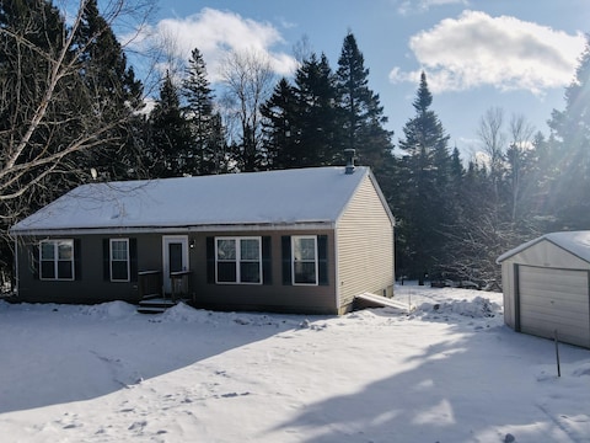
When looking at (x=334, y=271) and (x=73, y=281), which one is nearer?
(x=334, y=271)

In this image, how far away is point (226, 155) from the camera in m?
34.0

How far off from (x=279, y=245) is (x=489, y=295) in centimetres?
958

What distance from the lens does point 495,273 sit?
2526cm

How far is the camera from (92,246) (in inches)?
652

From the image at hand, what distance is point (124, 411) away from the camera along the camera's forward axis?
6534 millimetres

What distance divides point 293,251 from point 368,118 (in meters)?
23.0

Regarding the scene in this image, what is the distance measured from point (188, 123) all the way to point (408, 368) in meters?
26.0

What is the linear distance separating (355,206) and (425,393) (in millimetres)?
9080

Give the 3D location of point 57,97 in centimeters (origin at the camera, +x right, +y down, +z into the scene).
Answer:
(-431, -224, 892)

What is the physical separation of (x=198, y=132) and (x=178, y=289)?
66.9ft

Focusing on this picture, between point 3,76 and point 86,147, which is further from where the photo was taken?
point 3,76

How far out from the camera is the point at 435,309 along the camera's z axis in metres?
14.5

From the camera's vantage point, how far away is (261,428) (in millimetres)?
5716

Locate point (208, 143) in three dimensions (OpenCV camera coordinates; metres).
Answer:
(-5.93, -5.33, 33.82)

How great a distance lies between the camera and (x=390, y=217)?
65.1 feet

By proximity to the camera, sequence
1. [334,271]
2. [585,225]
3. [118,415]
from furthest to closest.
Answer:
[585,225]
[334,271]
[118,415]

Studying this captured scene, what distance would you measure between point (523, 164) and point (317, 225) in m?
24.6

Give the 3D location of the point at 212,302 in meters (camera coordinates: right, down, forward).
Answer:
(-2.52, 2.44, 15.04)

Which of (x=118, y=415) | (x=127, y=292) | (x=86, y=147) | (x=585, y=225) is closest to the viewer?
(x=118, y=415)

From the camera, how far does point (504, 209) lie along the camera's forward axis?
30.9m

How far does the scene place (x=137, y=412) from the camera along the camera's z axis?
21.1 ft

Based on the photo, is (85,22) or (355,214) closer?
(85,22)
